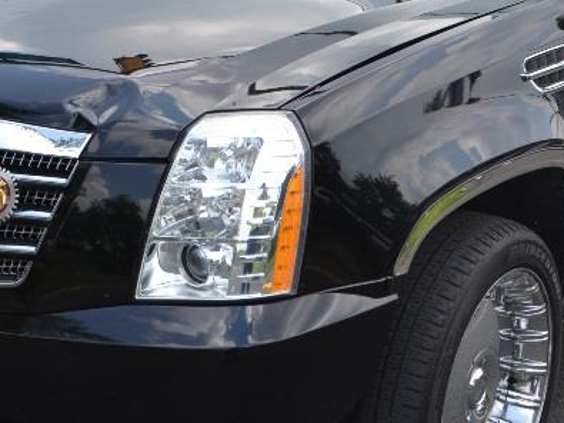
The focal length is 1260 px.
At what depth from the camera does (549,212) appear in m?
3.39

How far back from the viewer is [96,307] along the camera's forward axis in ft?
8.34

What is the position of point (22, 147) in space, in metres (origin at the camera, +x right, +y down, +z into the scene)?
(-0.52, -0.13, 2.58)

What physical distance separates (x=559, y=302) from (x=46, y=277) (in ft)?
4.61

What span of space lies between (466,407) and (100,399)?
3.26ft

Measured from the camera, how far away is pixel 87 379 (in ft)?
8.32

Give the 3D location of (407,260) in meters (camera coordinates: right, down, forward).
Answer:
(0.27, 0.11, 2.75)

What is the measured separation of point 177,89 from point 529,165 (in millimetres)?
947

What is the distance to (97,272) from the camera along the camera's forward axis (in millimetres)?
2545

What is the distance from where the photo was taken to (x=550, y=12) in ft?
10.9

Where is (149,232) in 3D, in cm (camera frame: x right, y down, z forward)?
(-26, 4, 253)

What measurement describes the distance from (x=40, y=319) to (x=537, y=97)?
137cm

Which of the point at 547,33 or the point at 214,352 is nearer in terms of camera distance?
the point at 214,352

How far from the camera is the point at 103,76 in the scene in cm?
268

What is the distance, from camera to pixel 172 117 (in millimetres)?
2572

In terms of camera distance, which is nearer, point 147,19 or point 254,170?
point 254,170

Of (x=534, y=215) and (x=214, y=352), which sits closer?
(x=214, y=352)

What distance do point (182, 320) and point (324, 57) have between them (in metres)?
0.68

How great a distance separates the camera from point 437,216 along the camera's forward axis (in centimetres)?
279

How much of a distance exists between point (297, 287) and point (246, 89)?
1.42 feet

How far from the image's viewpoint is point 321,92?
266cm
